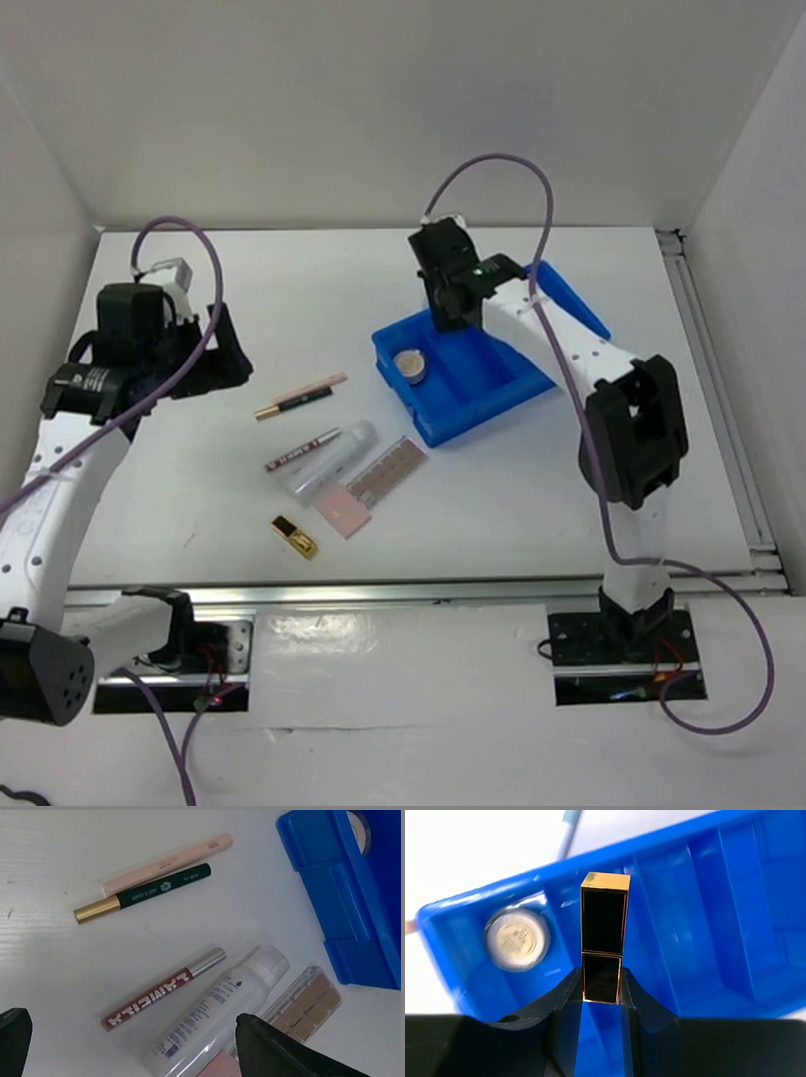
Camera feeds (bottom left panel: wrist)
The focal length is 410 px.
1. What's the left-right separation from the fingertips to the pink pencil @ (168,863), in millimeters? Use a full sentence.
The left/right gap between the gripper fingers and the pink pencil @ (168,863) measures 23 mm right.
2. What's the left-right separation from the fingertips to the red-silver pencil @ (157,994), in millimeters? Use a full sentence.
The left/right gap between the gripper fingers and the red-silver pencil @ (157,994) measures 15 mm right.
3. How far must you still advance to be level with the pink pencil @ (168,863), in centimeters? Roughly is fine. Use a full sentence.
The approach-axis offset between the TCP and the pink pencil @ (168,863) is 22 cm.
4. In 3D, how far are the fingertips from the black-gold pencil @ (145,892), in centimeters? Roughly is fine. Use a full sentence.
The separation between the fingertips and the black-gold pencil @ (145,892) measures 22 cm.
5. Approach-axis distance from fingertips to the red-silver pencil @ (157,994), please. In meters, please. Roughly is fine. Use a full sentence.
The gripper's remaining advance to be level with the red-silver pencil @ (157,994) is 0.14 m.
